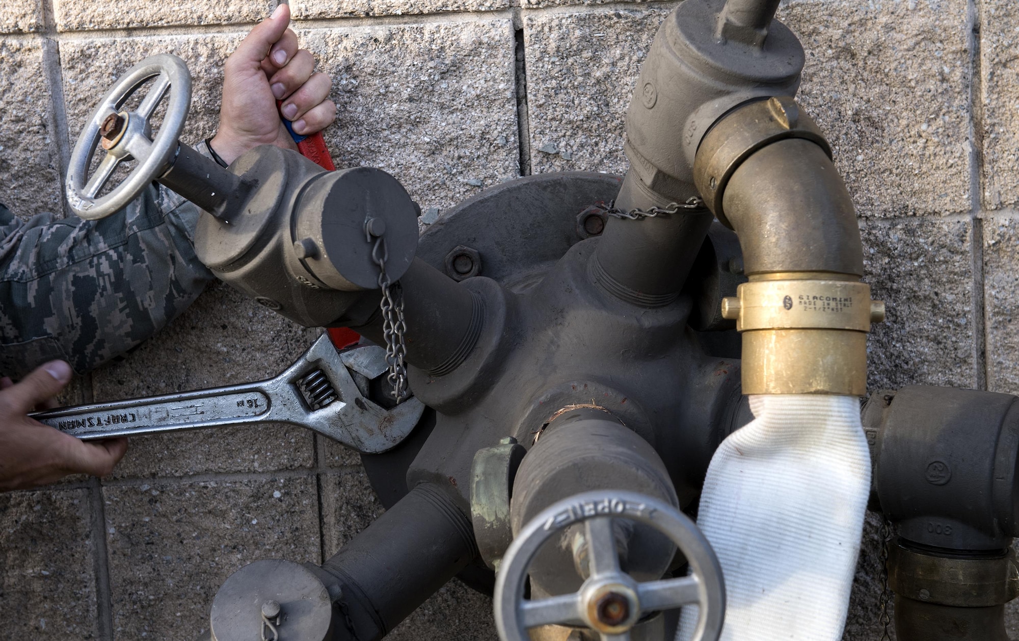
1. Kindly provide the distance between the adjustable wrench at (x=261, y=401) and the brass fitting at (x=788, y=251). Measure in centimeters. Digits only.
50.3
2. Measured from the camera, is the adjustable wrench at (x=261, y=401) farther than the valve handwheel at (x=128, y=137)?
Yes.
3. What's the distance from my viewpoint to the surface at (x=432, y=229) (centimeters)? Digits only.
103.4
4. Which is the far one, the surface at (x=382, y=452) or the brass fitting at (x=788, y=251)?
surface at (x=382, y=452)
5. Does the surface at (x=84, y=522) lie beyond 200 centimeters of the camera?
No.
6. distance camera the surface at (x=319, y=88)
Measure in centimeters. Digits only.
103.7
